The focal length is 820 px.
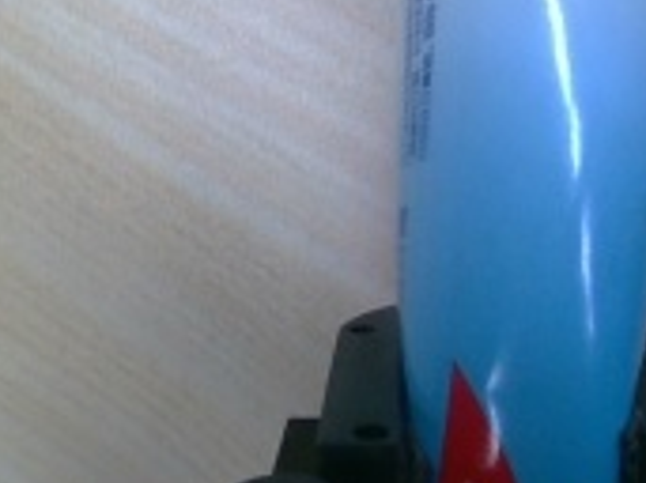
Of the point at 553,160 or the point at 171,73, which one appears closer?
the point at 553,160

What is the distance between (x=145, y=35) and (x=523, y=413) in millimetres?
81

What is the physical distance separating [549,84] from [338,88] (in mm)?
53

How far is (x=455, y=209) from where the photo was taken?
0.245 ft

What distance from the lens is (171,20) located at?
124mm

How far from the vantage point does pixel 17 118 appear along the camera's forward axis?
12.6 centimetres

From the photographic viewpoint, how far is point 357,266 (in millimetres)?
117

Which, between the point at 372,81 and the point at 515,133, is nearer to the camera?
the point at 515,133

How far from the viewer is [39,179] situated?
12.4 cm

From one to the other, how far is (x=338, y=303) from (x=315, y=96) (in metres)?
0.03

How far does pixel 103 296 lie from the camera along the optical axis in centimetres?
12.1

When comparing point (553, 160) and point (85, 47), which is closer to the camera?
point (553, 160)

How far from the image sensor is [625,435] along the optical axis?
2.86 inches

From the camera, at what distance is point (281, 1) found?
12.2cm

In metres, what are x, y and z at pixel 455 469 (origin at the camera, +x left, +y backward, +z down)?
(-0.012, -0.074, 0.021)

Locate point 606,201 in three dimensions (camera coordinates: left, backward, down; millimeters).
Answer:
(-25, -70, -3)

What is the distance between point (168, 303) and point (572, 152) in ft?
0.22

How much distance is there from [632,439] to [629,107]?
0.03 m

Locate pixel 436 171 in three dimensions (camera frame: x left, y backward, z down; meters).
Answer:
(-0.011, -0.076, -0.006)

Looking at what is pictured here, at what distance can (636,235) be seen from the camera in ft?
0.23

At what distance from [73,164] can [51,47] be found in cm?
1.7
